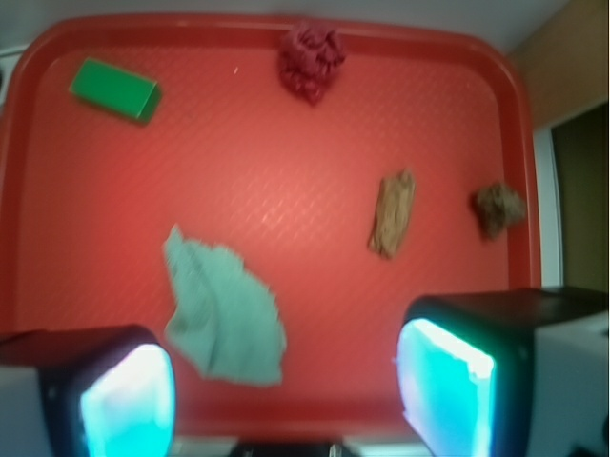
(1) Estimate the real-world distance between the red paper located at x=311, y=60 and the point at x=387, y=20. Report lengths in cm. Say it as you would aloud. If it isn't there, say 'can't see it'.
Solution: eight centimetres
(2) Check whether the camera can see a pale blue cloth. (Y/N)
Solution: Y
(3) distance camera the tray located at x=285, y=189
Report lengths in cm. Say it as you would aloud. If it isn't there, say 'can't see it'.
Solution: twenty-three centimetres
